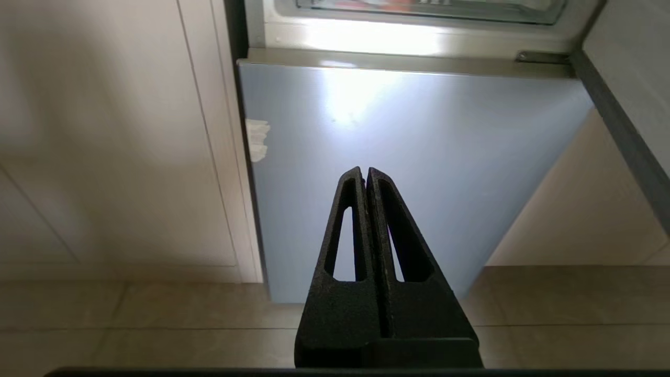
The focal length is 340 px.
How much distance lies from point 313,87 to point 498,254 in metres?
0.83

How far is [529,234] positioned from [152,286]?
1176mm

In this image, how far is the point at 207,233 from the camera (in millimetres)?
920

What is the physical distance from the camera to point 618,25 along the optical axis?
47.3 cm

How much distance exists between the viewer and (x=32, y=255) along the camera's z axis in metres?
0.95

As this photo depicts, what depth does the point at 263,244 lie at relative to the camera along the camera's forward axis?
32.75 inches

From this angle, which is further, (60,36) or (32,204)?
(32,204)

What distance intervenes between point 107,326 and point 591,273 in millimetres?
1620

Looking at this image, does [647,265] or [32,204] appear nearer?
[32,204]

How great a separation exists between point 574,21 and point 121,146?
0.88 meters

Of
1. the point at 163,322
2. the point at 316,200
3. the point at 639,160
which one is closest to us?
the point at 639,160

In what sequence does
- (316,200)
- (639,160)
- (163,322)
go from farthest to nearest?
(163,322) > (316,200) > (639,160)

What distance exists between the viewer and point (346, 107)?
0.58 metres

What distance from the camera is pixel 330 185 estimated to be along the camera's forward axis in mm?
699

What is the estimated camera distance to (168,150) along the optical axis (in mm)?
721

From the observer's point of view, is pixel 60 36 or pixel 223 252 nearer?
pixel 60 36

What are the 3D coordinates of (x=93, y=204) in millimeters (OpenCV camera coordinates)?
(-593, 43, 823)

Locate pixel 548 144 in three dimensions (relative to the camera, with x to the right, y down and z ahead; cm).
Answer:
(41.5, -8.3, 65.4)

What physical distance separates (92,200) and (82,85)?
0.33m

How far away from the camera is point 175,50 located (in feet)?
1.88

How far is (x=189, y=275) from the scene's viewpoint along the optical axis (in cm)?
106.5

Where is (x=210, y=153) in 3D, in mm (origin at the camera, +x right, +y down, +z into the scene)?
(-273, -74, 734)

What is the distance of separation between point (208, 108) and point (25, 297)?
3.050ft
